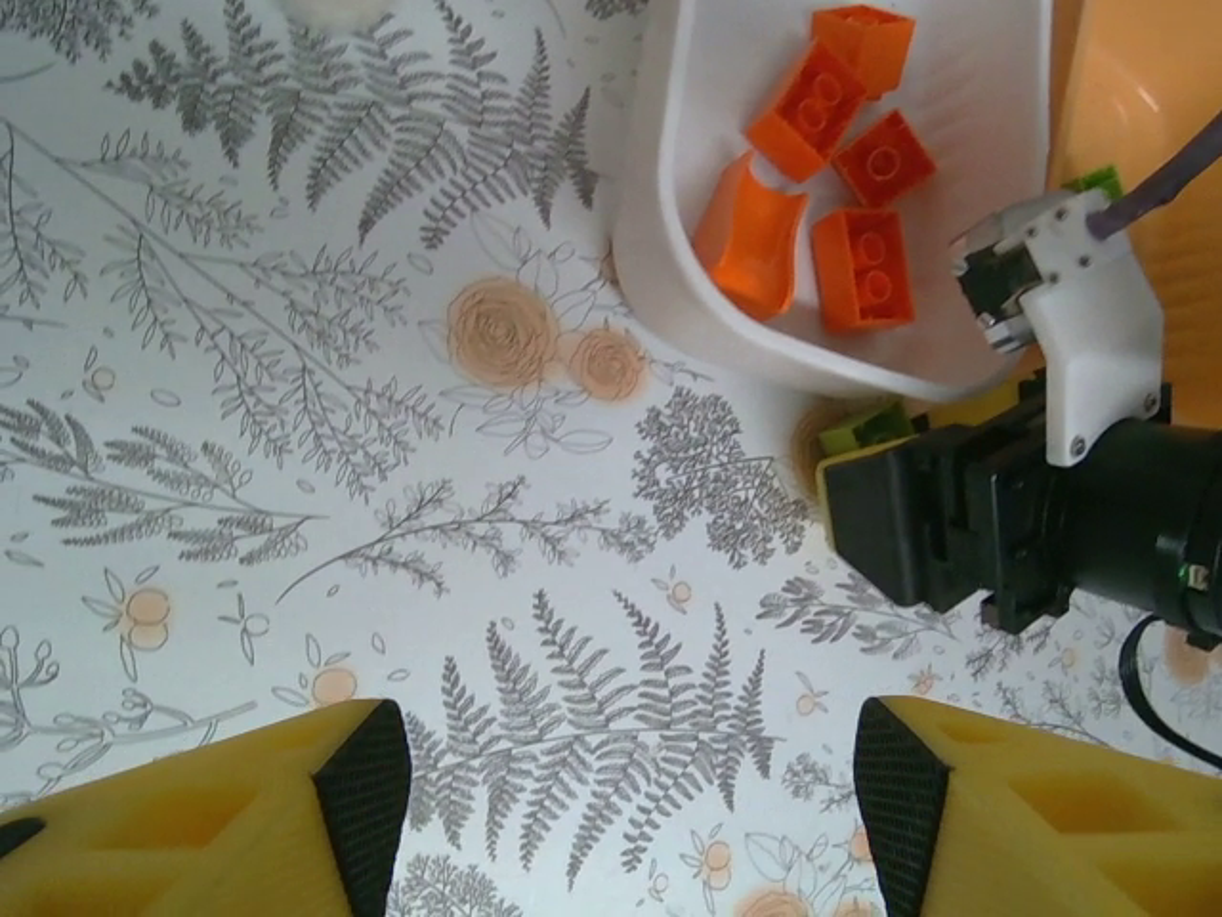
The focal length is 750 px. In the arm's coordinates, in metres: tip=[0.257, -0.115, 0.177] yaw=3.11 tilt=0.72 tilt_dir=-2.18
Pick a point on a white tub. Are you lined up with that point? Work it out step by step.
White tub: pixel (659, 191)
Going straight down, the gripper lands at: (412, 627)
Error right in the image ≈ 0.058 m
Error up in the image ≈ 0.129 m
Image right, in the arm's axes = (cos(yaw), sin(yaw)) = (cos(3.11), sin(3.11)) = (-1.000, 0.032)
Image up, in the arm's axes = (-sin(yaw), cos(yaw)) = (-0.032, -1.000)
Move = error right × image right + error up × image up = 0.058 × (-1.000, 0.032) + 0.129 × (-0.032, -1.000) = (-0.062, -0.127) m
Goal = tip + move = (0.257, -0.115) + (-0.062, -0.127) = (0.195, -0.242) m
Length of the move = √((-0.062)² + (-0.127)²) = 0.141 m
Lined up (within 0.02 m)? 0.141 ≥ 0.02, so no
